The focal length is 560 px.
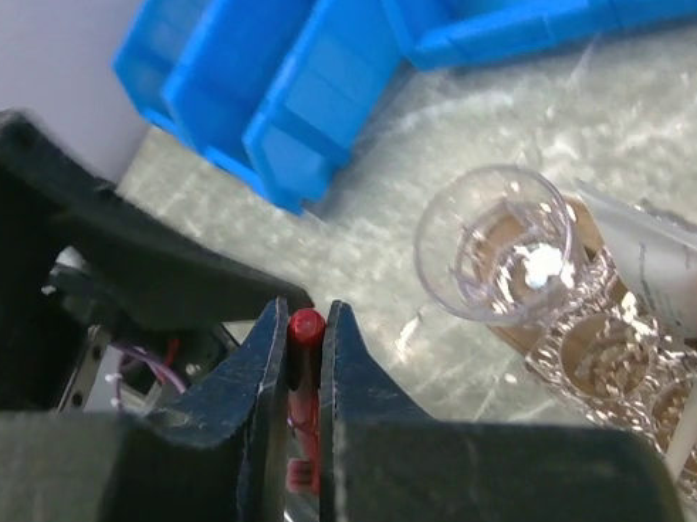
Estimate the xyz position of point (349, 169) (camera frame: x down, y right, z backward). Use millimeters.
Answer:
(-85, 1, -514)

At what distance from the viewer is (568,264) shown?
273 millimetres

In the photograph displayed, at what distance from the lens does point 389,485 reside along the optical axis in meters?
0.032

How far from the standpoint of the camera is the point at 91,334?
0.717 ft

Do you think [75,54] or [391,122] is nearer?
[391,122]

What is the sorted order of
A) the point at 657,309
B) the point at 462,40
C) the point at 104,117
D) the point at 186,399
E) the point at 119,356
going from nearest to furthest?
the point at 186,399
the point at 657,309
the point at 462,40
the point at 119,356
the point at 104,117

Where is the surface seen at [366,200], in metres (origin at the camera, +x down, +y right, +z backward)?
(-0.054, 0.016, -0.493)

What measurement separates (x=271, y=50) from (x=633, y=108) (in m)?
0.348

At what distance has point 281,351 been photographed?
4.19 inches

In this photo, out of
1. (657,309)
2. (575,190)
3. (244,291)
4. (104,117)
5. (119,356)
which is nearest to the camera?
(244,291)

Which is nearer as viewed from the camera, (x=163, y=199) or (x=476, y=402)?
(x=476, y=402)

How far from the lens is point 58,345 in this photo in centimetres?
20.9

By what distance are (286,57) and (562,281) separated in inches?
16.34

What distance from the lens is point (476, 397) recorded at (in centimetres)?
39.1

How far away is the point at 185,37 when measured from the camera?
2.132ft

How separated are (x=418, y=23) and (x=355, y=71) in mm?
69

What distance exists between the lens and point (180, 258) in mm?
193

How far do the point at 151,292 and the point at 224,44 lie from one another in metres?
0.391

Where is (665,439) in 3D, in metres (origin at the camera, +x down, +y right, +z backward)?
(0.073, 0.129, -0.232)

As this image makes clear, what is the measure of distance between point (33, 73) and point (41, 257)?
1.944ft

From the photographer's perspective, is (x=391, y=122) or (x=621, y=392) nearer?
(x=621, y=392)

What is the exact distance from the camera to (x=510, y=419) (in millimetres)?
374

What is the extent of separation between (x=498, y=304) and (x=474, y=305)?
0.042 meters
